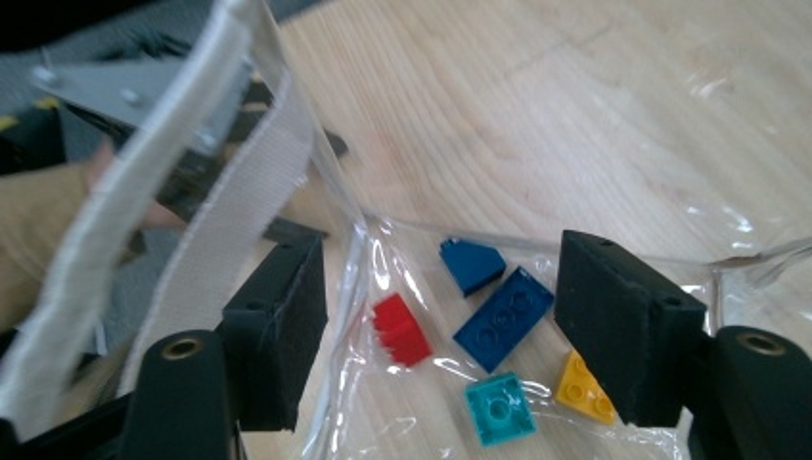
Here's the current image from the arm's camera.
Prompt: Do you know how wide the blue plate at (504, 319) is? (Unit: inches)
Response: 1.2 in

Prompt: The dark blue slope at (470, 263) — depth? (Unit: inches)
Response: 9.9 in

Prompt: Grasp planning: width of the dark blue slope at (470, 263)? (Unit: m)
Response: 0.028 m

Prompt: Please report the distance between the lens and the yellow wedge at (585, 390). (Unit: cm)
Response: 23.1 cm

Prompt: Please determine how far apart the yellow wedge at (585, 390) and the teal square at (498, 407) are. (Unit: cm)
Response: 4.9 cm

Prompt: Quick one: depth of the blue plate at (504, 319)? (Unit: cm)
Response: 26.0 cm

